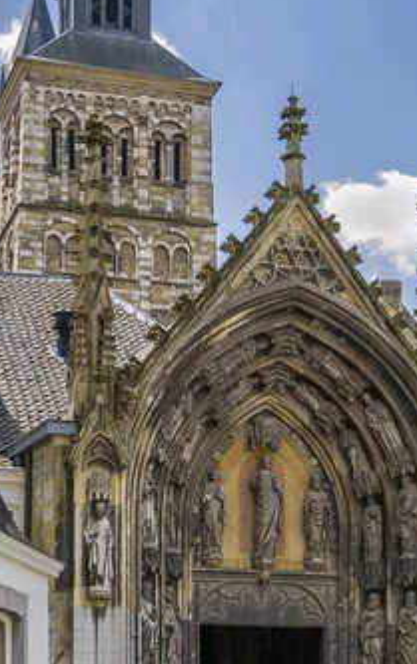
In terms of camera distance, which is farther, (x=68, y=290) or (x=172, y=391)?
(x=68, y=290)

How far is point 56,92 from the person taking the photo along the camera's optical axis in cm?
6994

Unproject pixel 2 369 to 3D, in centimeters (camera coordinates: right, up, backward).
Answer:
(-339, -62, -3063)

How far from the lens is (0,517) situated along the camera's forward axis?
25003 mm

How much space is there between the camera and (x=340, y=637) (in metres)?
29.2

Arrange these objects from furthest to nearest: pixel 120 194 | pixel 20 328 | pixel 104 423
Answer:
pixel 120 194, pixel 20 328, pixel 104 423

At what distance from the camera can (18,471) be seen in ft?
91.2

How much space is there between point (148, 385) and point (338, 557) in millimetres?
4416

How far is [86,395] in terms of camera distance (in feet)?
89.2

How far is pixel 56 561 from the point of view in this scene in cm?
2560

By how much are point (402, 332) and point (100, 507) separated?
18.6ft

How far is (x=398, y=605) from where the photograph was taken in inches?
1136

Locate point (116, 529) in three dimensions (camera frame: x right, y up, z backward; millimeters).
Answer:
(-1329, -2861, -26904)

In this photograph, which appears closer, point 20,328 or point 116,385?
point 116,385

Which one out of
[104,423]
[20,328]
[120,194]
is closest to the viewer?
[104,423]

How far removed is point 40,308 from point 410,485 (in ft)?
26.8

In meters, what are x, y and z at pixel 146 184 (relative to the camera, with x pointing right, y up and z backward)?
(-2.33, 5.55, -69.81)

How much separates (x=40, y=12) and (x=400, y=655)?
54.2 meters

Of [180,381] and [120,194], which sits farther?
[120,194]

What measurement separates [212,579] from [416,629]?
10.6ft

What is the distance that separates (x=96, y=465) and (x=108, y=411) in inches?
31.9

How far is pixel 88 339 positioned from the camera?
2741 centimetres

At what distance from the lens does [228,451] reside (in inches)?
1149
